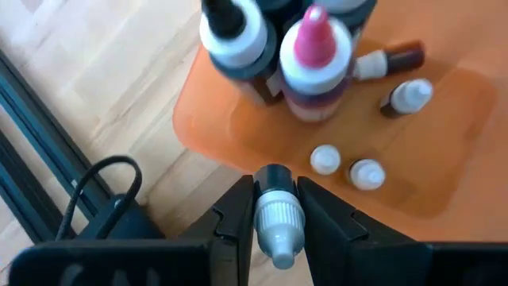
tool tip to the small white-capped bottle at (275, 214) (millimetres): 31
